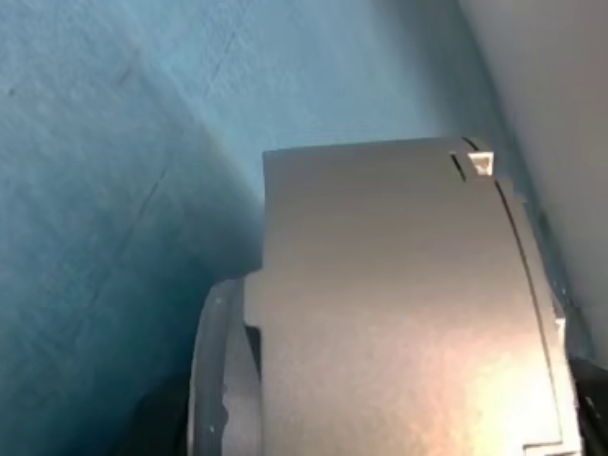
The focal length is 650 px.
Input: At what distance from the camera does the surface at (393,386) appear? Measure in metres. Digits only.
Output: 0.064
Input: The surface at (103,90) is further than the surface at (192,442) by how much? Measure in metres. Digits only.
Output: 0.033
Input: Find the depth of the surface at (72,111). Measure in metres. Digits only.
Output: 0.099
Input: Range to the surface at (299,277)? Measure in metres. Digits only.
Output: 0.072
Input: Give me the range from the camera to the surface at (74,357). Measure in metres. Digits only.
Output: 0.086
